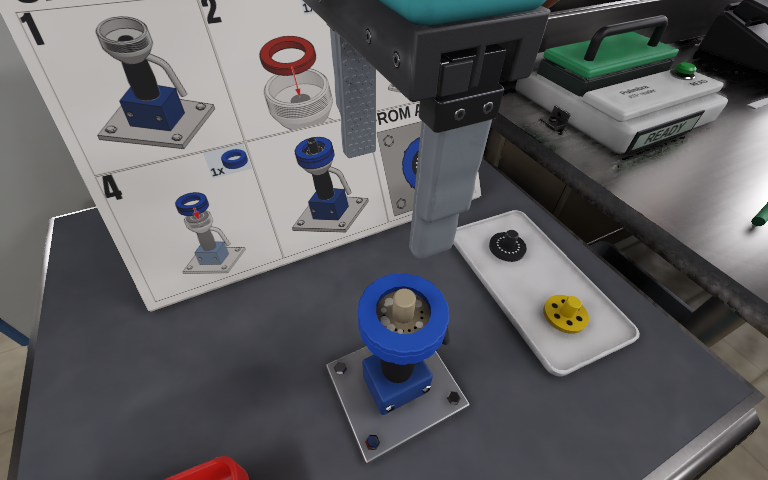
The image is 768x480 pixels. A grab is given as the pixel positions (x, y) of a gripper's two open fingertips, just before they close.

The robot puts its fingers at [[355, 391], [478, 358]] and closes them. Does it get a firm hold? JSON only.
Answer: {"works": false, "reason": "slips"}

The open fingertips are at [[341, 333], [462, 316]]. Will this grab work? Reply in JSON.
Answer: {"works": true}

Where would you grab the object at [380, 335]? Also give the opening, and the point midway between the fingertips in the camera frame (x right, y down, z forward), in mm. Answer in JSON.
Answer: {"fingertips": [[342, 315], [461, 330]], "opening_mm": 81, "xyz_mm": [12, 56, 249]}

